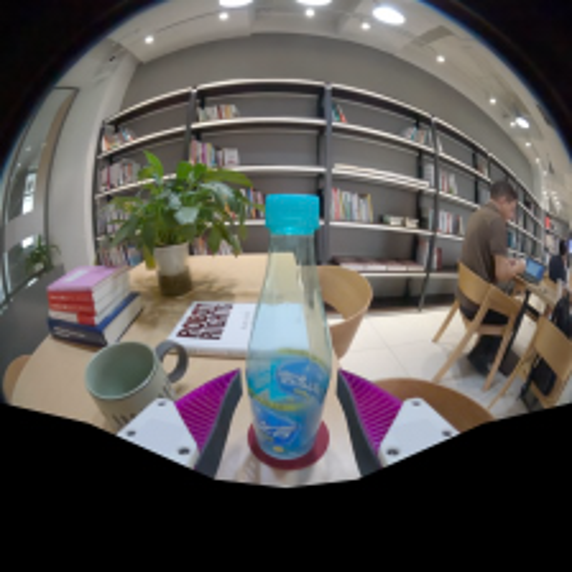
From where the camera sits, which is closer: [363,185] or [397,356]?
[397,356]

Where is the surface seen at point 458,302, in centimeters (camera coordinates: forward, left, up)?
(122.6, -121.3, -12.3)

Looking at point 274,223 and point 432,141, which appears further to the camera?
point 432,141

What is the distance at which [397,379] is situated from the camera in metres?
0.312

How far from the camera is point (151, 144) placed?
1.449 meters

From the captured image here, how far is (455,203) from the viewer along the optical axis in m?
1.853

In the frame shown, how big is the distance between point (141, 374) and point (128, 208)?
415 millimetres

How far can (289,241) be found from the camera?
117mm

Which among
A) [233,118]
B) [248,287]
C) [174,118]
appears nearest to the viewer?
[248,287]

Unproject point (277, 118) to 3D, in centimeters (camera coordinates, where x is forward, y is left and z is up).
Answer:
(131.0, 7.4, 123.3)

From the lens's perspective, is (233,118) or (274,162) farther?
(274,162)

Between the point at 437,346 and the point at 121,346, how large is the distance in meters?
1.936

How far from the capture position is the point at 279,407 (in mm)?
137

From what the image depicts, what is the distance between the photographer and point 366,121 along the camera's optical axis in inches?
61.83

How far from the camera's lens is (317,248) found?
77.73 inches

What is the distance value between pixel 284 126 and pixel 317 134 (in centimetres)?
32.5

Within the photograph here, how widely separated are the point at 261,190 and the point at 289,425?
190.6cm

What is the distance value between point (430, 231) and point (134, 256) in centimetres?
281.7

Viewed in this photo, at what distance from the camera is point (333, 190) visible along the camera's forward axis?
1654 millimetres

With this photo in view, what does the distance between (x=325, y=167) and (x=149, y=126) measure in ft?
5.752

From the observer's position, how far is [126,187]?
1380mm

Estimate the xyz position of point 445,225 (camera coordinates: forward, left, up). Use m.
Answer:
(1.788, -1.618, 0.605)

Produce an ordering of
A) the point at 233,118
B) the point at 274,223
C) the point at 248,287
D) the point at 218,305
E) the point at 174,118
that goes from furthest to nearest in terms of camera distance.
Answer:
the point at 174,118 → the point at 233,118 → the point at 248,287 → the point at 218,305 → the point at 274,223
